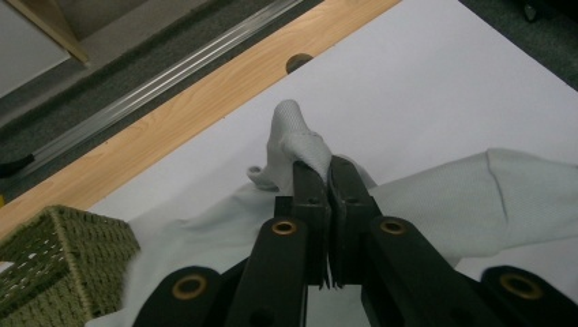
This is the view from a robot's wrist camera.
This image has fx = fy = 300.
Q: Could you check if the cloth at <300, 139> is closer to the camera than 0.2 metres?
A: yes
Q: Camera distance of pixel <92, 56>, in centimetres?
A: 129.0 centimetres
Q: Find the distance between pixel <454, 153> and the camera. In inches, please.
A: 14.9 inches
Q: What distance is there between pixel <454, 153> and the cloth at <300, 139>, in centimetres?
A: 34.0 centimetres
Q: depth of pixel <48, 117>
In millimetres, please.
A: 1241 millimetres
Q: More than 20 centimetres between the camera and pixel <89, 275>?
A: yes
